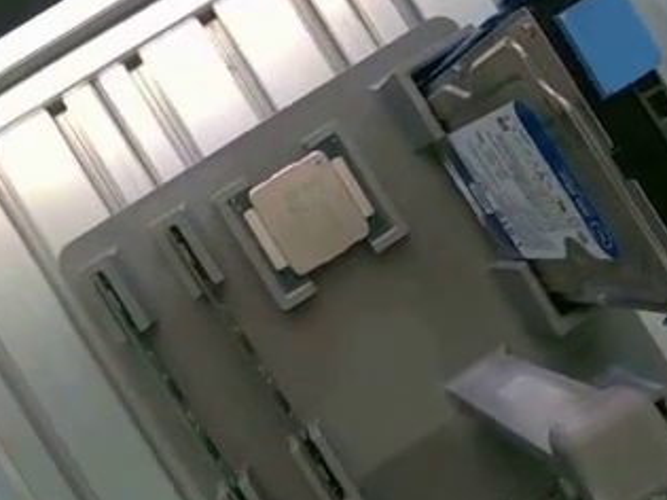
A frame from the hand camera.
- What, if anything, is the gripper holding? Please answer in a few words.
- Nothing
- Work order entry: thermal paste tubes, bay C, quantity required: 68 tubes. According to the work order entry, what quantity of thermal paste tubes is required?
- The required quantity is 68 tubes.
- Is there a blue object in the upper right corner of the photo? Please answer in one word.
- Yes
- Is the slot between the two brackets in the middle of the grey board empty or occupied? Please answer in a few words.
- Occupied by a square chip
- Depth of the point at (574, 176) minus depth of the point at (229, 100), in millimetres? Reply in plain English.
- Close to -112 millimeters.
